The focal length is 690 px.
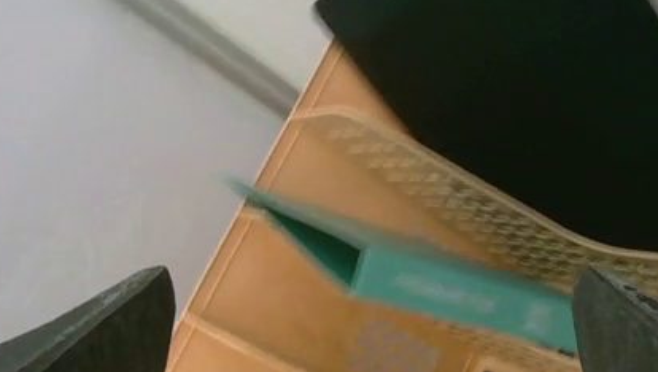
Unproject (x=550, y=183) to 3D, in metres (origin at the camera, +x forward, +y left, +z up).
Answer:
(0.480, -0.159, 0.002)

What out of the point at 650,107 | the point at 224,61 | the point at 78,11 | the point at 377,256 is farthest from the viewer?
the point at 224,61

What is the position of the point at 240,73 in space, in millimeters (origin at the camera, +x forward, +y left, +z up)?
(706, 88, 113)

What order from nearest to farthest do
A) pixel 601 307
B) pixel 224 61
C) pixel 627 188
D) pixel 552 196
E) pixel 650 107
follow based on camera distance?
pixel 601 307, pixel 650 107, pixel 627 188, pixel 552 196, pixel 224 61

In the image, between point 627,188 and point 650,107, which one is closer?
point 650,107

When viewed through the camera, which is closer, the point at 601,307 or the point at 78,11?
the point at 601,307

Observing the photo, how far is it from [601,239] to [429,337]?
0.556ft

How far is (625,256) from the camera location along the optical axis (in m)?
0.435

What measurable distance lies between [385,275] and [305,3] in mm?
440

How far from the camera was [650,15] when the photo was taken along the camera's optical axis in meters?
0.366

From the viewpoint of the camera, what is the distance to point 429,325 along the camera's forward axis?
574 mm

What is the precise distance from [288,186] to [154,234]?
0.470 ft

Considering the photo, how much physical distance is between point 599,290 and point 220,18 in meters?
0.608

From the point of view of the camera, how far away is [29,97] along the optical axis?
0.558 meters

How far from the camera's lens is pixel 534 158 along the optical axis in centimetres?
47.3

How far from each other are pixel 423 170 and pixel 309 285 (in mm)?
123

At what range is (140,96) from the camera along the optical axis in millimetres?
631

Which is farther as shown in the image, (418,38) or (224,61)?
(224,61)

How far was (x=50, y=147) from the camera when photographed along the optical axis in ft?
1.812

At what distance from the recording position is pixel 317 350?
52.4 cm

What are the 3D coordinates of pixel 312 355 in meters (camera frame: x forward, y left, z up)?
(0.524, 0.012, -0.129)

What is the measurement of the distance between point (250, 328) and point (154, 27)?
32.7cm

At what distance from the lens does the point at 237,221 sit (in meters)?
0.489
